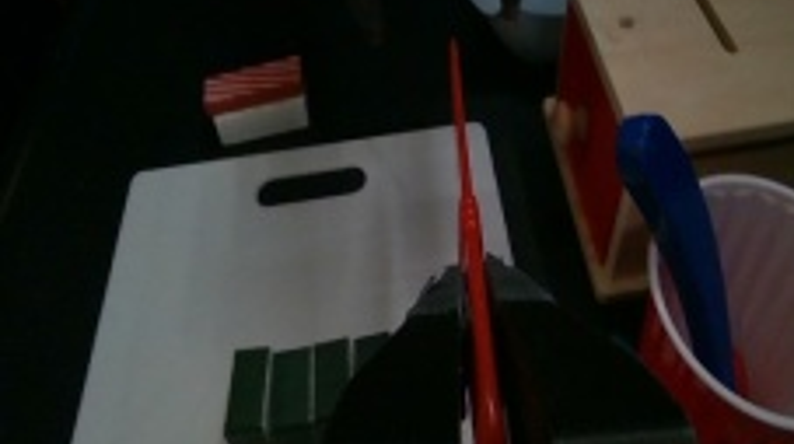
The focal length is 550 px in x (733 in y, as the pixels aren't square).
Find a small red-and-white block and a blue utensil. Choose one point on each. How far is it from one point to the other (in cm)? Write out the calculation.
Small red-and-white block: pixel (267, 99), depth: about 39.3 cm
Blue utensil: pixel (659, 173), depth: about 21.4 cm
Offset across the image: about 21.8 cm
Depth offset = 39.3 - 21.4 = 17.9 cm
Distance = sqrt(offset across the image^2 + depth offset^2) = sqrt(21.8^2 + 17.9^2) = 28.2 cm
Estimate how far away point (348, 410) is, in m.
0.08
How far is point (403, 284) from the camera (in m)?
0.34
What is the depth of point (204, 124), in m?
0.43
